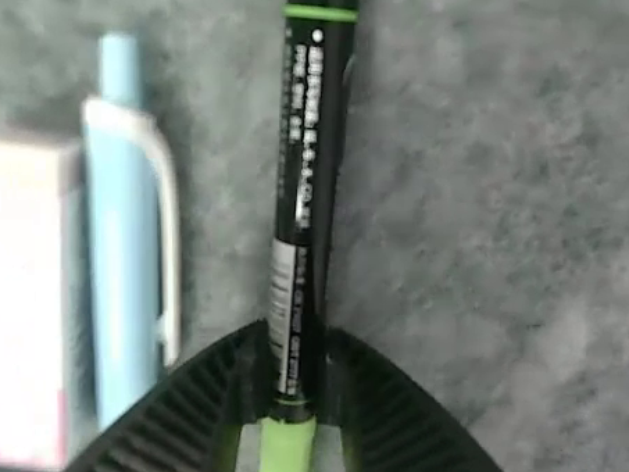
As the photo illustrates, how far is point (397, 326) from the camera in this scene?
11.8 cm

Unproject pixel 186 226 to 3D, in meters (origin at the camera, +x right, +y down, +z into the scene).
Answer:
(-0.023, -0.002, 0.113)

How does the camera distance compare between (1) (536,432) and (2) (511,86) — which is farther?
(1) (536,432)

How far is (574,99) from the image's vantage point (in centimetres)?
10.3

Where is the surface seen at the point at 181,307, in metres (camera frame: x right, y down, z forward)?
(-0.025, 0.013, 0.118)

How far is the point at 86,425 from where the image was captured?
0.389 ft

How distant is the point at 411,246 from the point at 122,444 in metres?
0.058

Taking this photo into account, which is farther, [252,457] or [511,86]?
[252,457]

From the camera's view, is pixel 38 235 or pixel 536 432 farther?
pixel 536 432

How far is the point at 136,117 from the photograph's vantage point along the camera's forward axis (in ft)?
0.330

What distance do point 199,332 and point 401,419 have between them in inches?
1.69

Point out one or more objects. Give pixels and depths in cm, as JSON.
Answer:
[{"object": "blue pen", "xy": [127, 233], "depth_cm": 10.3}, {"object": "green marker", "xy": [317, 164], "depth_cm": 9.8}]

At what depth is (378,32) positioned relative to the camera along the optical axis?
0.332ft

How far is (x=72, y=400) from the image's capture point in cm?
11.1

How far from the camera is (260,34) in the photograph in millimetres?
102

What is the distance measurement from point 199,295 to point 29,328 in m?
0.029

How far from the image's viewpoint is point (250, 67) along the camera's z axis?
104mm

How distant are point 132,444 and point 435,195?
63 mm
